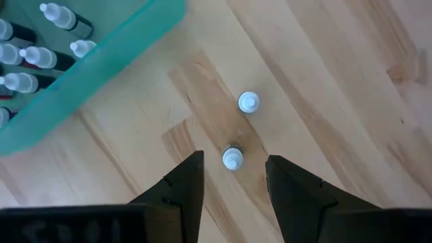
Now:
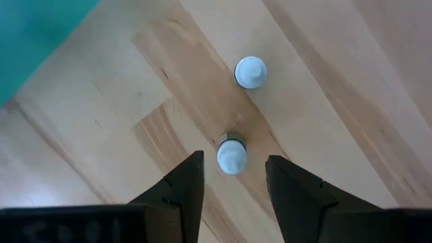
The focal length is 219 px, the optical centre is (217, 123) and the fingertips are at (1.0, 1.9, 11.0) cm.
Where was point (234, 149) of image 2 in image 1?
[235, 153]
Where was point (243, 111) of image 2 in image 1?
[242, 129]
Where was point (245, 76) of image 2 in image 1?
[245, 104]
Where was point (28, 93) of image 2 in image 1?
[89, 106]
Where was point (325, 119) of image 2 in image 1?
[301, 137]
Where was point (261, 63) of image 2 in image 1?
[256, 96]
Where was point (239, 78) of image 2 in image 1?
[241, 105]
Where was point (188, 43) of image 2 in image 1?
[207, 79]
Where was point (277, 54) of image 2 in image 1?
[267, 90]
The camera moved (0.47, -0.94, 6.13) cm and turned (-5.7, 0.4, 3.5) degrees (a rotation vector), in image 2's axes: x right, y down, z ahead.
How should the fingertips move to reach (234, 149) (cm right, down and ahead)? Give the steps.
Match in image 1: (235, 153)
Lens distortion: small
With the camera's turn undone = (235, 153) rotated by (5.7, -0.4, -3.5) degrees = (234, 130)
Parallax in y = 130 - 149 = -19 px
Pixels from centre = 130 - 123 = 7 px
Depth = (focal length · move down - pixels from centre · move ahead) / parallax = (219 · (-0.94) - 7 · 6.13) / (-19) = (-205.86 - 42.91) / (-19) = -248.77 / (-19) = 13.1 cm
Right of the camera = (x - centre x) · depth / focal length = (234 - 217) · 13.1 / 219 = 1.0 cm
Down from the camera = (y - centre y) · depth / focal length = (149 - 123) · 13.1 / 219 = 1.6 cm
Offset = (right, down, depth) - fingertips = (1.0, 1.6, 13.1) - (1.0, 1.9, 11.0) = (0.0, -0.3, 2.1) cm
Between the fingers? no
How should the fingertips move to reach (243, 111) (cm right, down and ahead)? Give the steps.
Match in image 1: (242, 129)
Lens distortion: small
With the camera's turn undone = (242, 129) rotated by (5.7, -0.4, -3.5) degrees = (240, 106)
Parallax in y = 106 - 111 = -5 px, too small to triangulate
Depth ≈ 15.8 cm
Right of the camera = (x - centre x) · depth / focal length = (243 - 217) · 15.8 / 219 = 1.9 cm
Down from the camera = (y - centre y) · depth / focal length = (111 - 123) · 15.8 / 219 = -0.9 cm
Offset = (right, down, depth) - fingertips = (1.9, -0.9, 15.8) - (1.0, 1.9, 11.0) = (0.9, -2.8, 4.8) cm
Between the fingers? no
